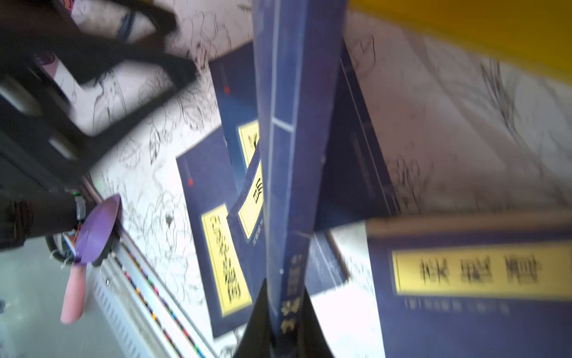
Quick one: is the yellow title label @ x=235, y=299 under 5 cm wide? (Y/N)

Y

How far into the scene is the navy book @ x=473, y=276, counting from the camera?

Roughly 12.9 cm

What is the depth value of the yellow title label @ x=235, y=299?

Roughly 19.0 cm

